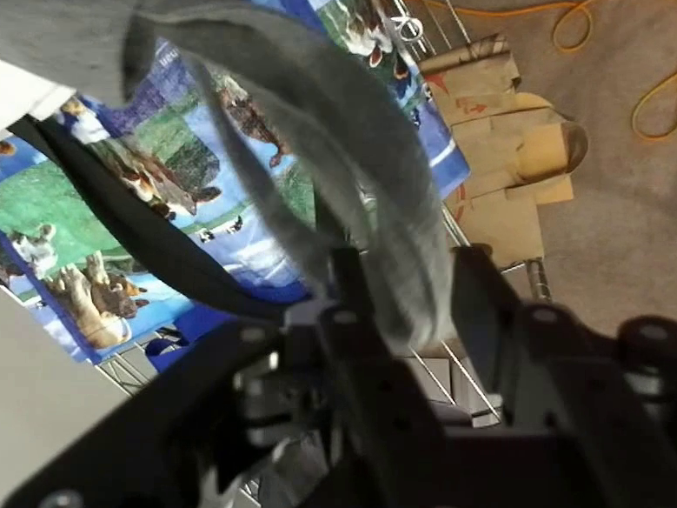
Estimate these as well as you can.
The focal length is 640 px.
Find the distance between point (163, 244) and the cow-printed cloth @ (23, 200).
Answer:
12.8 cm
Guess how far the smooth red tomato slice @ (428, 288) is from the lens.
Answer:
I don't see a smooth red tomato slice.
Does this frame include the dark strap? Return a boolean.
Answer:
True
